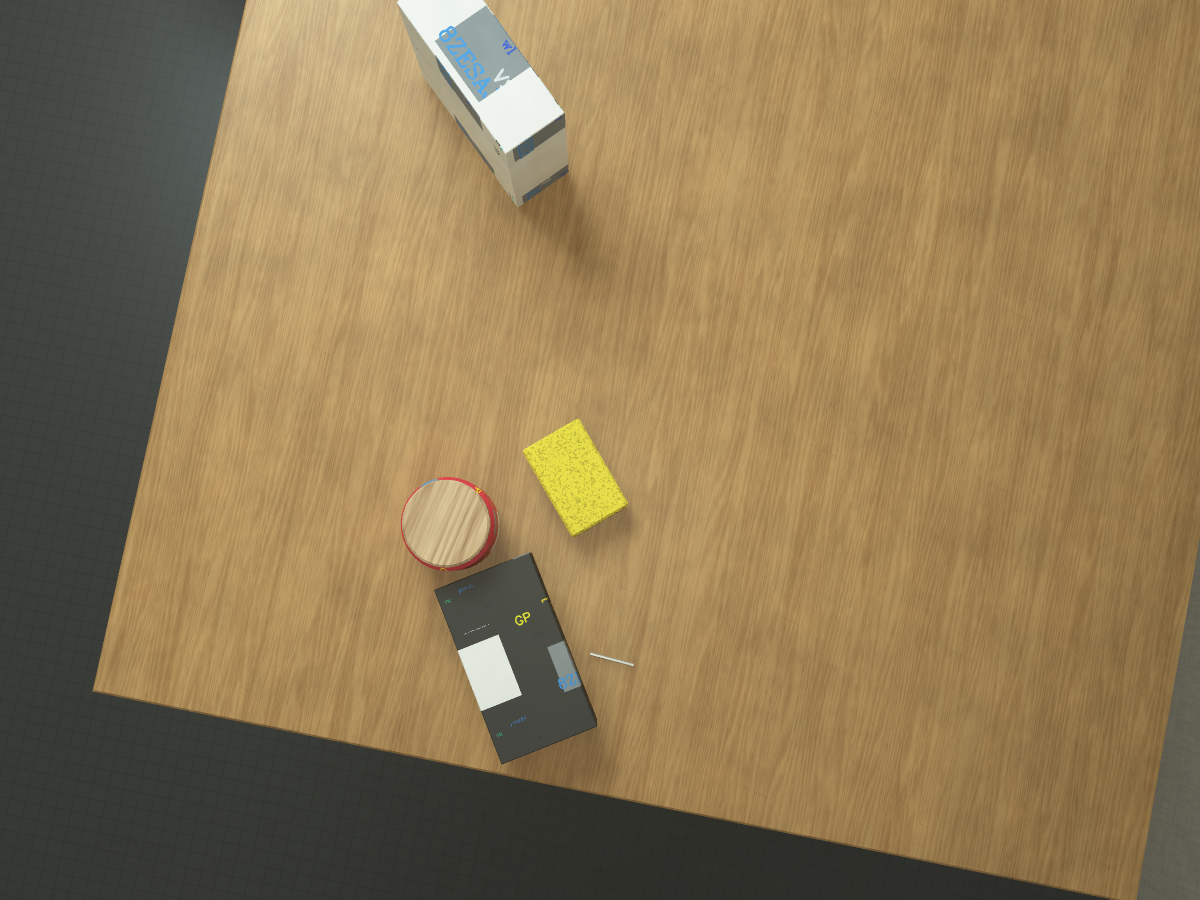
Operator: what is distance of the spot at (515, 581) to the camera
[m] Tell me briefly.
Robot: Roughly 1.4 m from the viewpoint.
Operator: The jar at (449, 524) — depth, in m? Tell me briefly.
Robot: Roughly 1.4 m.
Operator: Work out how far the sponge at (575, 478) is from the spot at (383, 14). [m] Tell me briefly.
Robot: About 0.5 m.
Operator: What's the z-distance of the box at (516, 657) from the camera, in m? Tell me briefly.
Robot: Depth: 1.4 m.
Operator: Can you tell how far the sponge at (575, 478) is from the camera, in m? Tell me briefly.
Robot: It's roughly 1.4 m from the lens.
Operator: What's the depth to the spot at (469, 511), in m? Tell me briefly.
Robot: Around 1.4 m.
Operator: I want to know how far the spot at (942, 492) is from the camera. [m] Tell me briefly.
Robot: 1.5 m from the camera.
